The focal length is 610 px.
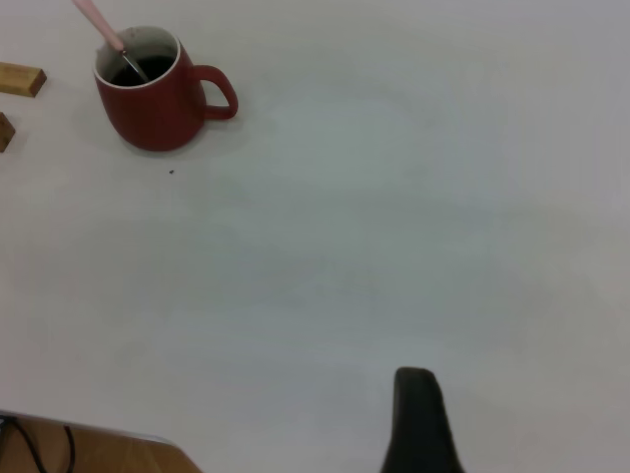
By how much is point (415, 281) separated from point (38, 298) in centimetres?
32.5

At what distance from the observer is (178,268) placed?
1.768 feet

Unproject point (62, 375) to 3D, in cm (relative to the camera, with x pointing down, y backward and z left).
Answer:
(11.2, -49.2, 20.3)

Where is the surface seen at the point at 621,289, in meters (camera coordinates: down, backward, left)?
(0.044, -0.517, -0.256)

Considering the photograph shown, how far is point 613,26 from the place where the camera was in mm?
678

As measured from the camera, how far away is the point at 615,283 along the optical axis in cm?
51.9

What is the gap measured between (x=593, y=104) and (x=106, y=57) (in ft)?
1.55

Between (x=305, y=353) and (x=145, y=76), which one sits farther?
(x=145, y=76)

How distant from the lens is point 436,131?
61.0 cm

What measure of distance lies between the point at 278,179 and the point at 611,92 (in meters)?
0.35

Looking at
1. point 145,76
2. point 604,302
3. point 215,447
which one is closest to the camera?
point 215,447

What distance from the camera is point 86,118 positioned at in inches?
24.89

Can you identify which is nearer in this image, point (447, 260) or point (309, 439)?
point (309, 439)

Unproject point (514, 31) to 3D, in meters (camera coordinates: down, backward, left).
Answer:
(-0.225, -0.678, -0.218)

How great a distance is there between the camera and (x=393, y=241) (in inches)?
21.53

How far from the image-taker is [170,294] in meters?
0.53

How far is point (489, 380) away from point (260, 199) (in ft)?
0.84

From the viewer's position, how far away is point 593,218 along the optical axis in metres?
0.55

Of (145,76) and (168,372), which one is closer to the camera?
(168,372)

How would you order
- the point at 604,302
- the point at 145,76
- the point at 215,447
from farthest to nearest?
the point at 145,76 → the point at 604,302 → the point at 215,447

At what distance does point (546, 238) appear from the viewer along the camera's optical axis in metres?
0.54

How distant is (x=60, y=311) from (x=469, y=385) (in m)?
0.34

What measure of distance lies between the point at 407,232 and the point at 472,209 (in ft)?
0.21
